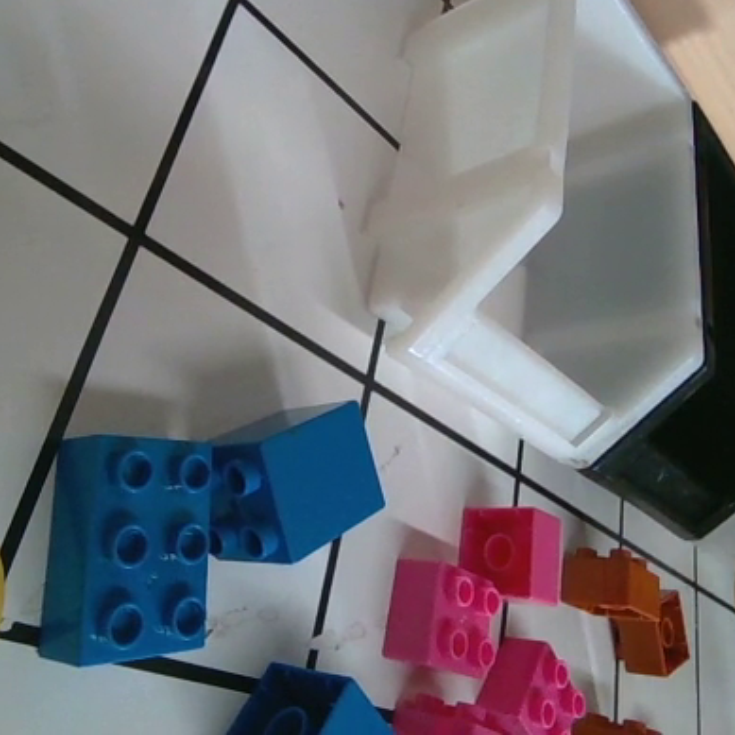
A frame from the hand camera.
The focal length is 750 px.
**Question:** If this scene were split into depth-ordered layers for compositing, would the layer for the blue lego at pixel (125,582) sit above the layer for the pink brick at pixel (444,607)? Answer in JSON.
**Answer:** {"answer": "yes"}

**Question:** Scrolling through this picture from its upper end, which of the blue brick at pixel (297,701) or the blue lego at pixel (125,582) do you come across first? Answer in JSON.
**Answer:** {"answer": "the blue lego"}

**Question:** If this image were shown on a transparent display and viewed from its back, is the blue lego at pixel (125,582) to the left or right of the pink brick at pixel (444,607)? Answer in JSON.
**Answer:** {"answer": "right"}

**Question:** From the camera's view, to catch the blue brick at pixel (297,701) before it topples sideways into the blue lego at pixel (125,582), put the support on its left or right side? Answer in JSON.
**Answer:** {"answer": "left"}

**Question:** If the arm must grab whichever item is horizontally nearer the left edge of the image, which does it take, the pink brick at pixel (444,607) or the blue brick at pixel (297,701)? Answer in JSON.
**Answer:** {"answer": "the blue brick"}

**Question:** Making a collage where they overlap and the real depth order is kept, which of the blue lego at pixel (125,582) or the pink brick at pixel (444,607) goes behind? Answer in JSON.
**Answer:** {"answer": "the pink brick"}

